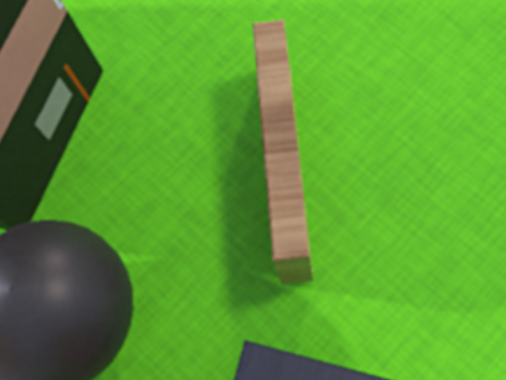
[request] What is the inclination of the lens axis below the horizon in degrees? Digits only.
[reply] 71
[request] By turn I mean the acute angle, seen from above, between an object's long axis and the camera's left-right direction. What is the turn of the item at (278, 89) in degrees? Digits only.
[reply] 86
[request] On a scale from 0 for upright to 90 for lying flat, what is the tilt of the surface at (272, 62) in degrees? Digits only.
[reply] 90
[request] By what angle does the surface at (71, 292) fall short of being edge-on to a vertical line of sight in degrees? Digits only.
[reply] 55
